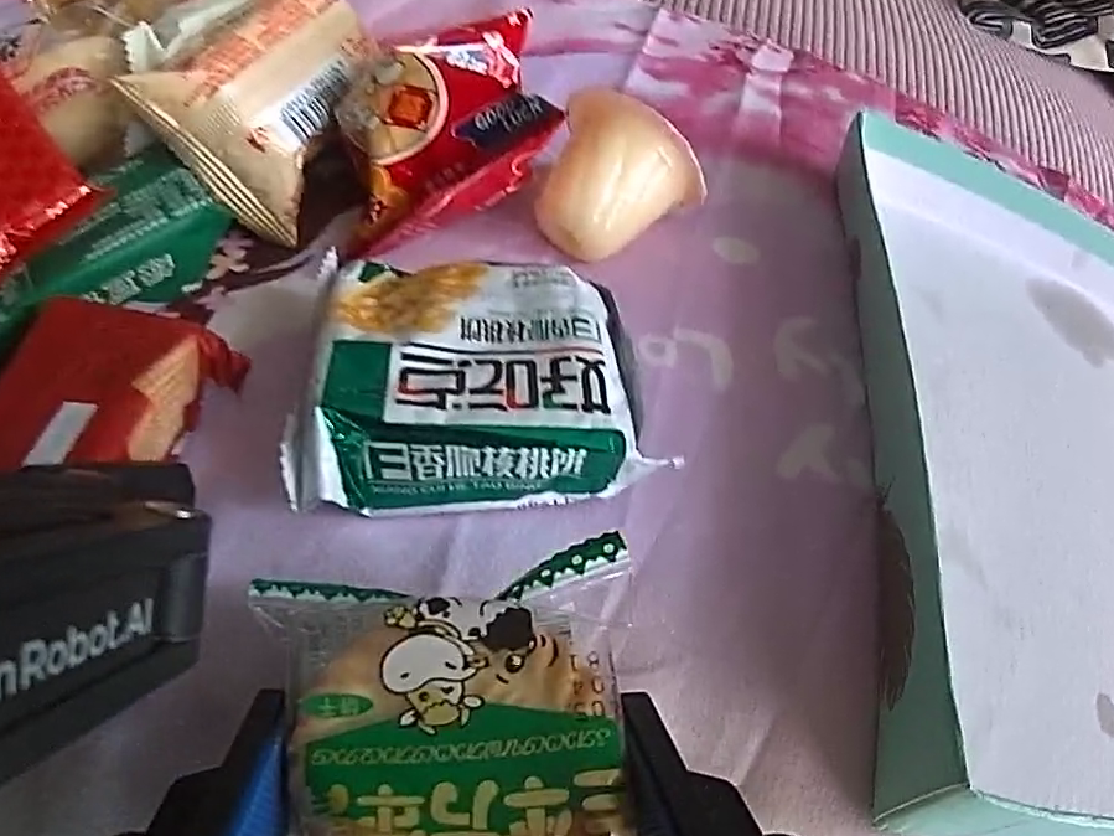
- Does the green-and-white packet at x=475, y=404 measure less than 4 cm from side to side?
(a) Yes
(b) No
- b
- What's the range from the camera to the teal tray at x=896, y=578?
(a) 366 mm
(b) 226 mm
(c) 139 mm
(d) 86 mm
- c
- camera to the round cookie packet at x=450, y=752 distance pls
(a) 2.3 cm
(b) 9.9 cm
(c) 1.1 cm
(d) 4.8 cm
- b
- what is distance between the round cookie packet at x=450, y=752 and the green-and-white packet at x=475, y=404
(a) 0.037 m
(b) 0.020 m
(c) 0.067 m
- c
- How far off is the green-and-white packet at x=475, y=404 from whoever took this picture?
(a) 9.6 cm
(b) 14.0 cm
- b
